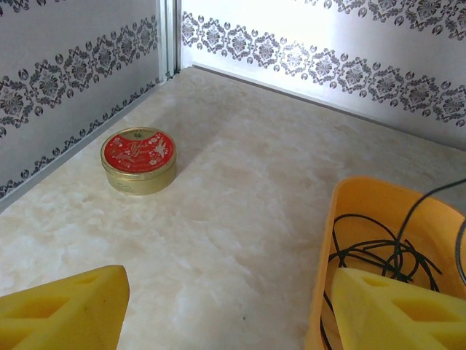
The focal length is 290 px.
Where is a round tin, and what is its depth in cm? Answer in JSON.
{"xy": [138, 156], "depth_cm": 37.2}
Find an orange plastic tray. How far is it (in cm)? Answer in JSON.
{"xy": [432, 229], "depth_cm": 34.8}
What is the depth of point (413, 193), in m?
0.340
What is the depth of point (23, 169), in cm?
42.1
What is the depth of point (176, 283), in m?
0.300
